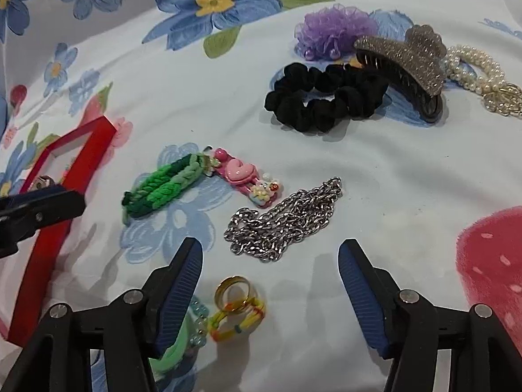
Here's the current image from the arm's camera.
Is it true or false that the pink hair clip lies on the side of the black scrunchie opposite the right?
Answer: True
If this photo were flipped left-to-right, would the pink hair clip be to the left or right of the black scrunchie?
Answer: Right
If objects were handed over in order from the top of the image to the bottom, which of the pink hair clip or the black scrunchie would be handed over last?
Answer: The pink hair clip
